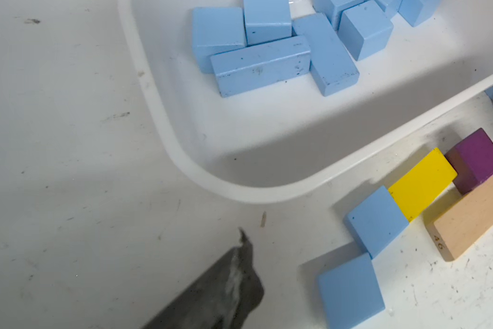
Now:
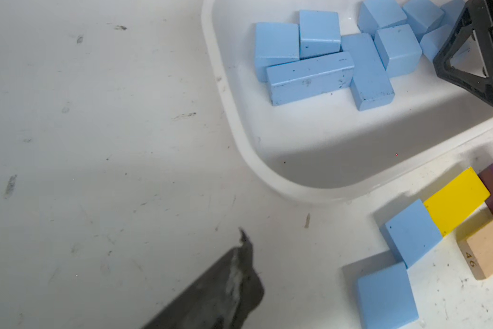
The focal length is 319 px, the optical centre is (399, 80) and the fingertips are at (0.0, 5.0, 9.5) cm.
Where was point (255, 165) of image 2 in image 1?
[190, 170]
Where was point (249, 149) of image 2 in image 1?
[181, 152]
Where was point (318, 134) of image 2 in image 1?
[274, 125]
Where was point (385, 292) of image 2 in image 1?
[350, 286]
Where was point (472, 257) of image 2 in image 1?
[440, 240]
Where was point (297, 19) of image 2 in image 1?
[241, 2]
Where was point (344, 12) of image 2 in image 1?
out of view
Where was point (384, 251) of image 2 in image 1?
[347, 243]
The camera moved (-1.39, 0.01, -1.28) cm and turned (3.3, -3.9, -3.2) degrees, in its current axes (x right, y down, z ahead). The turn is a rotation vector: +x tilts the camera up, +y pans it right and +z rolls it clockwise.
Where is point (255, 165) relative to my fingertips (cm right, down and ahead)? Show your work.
Match in image 1: (190, 170)
Lens distortion: small
Corrected for the turn = (190, 170) rotated by (-3.3, 3.9, 3.2) degrees = (212, 175)
Parallax in x = 212 − 255 = -43 px
Pixels from centre = 212 − 399 = -187 px
Depth = (focal length × move right − pixels from centre × move ahead) / parallax = (319 × (-1.39) − (-187) × (-1.28)) / (-43) = (-443.41 − 239.36) / (-43) = -682.77 / (-43) = 15.9 cm
Right of the camera ≈ -7.2 cm
Down from the camera ≈ 4.0 cm
From the fingertips = (right, down, depth) − fingertips = (-7.2, 4.0, 15.9) − (0.0, 5.0, 9.5) = (-7.2, -1.0, 6.4) cm
Between the fingers? no
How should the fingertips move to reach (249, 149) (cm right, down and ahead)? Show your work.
Match in image 1: (181, 152)
Lens distortion: small
Corrected for the turn = (181, 152) rotated by (-3.3, 3.9, 3.2) degrees = (205, 157)
Parallax in x = 205 − 249 = -44 px
Pixels from centre = 205 − 399 = -194 px
Depth = (focal length × move right − pixels from centre × move ahead) / parallax = (319 × (-1.39) − (-194) × (-1.28)) / (-44) = (-443.41 − 248.32) / (-44) = -691.73 / (-44) = 15.7 cm
Right of the camera ≈ -7.4 cm
Down from the camera ≈ 3.2 cm
From the fingertips = (right, down, depth) − fingertips = (-7.4, 3.2, 15.7) − (0.0, 5.0, 9.5) = (-7.4, -1.8, 6.2) cm
Between the fingers? no
